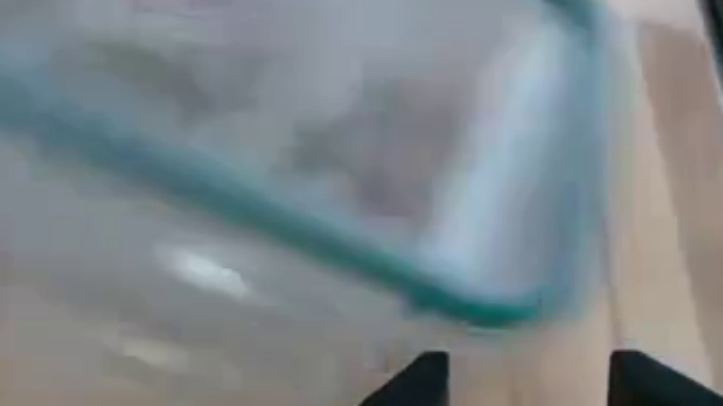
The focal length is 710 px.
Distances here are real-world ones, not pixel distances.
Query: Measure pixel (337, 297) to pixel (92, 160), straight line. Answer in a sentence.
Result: The distance from pixel (337, 297) to pixel (92, 160) is 7.6 cm.
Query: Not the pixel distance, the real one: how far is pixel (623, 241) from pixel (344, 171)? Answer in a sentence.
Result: The straight-line distance between pixel (623, 241) and pixel (344, 171) is 11.7 cm.
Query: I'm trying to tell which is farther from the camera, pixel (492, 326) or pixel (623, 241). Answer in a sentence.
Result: When pixel (492, 326) and pixel (623, 241) are compared by camera distance, the farther is pixel (623, 241).
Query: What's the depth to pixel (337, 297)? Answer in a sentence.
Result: Seen from the camera, pixel (337, 297) lies at a depth of 21.1 cm.
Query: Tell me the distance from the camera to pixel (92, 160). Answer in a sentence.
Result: Along the camera's viewing axis, pixel (92, 160) is 20.5 cm out.
